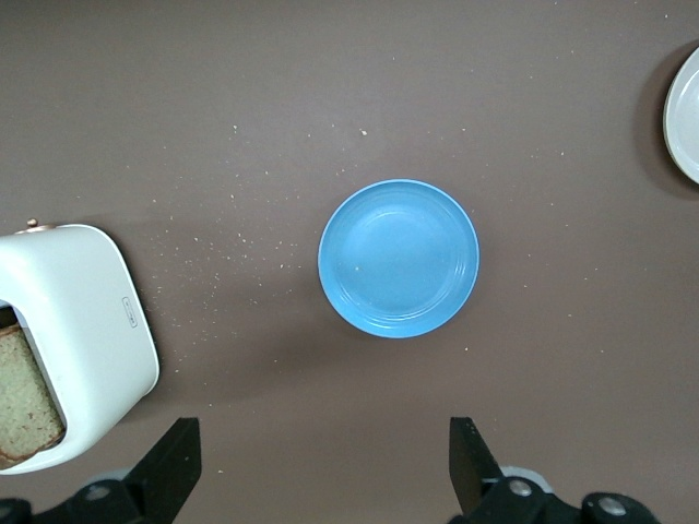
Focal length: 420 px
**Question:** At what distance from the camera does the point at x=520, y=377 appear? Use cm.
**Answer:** 57.9 cm.

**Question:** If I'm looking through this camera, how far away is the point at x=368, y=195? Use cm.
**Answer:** 51.1 cm.

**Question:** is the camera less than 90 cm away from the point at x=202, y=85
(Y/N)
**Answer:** Y.

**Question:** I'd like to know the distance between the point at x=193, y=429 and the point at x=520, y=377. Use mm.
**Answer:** 528 mm.

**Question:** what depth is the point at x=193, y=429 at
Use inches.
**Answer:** 5.6 in.

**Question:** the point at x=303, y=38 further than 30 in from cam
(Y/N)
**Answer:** N.

